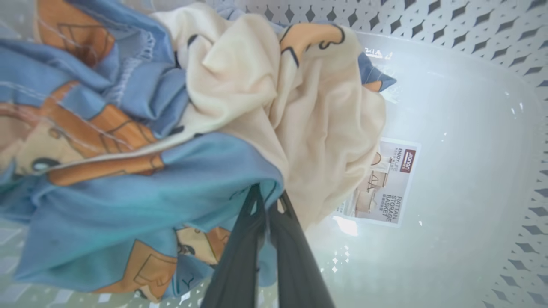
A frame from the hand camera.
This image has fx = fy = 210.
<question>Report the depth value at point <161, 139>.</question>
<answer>Maybe 6.5 cm.</answer>
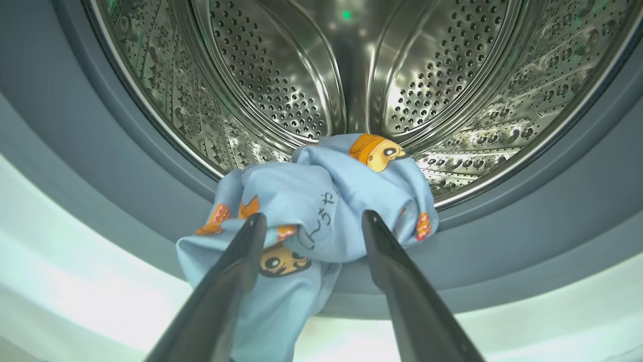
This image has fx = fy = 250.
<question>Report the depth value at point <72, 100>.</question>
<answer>Maybe 11.7 cm.</answer>
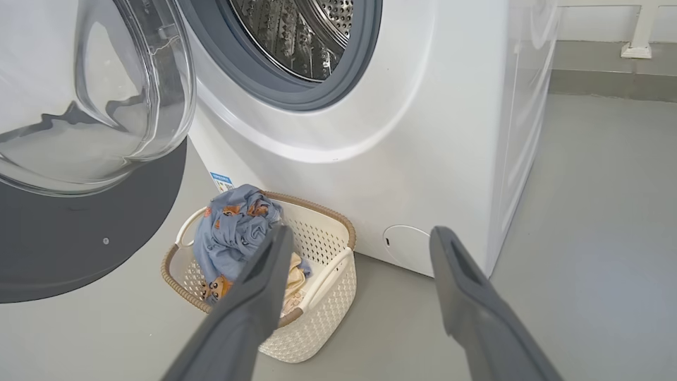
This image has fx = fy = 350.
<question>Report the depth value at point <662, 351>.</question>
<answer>Maybe 40.1 cm.</answer>
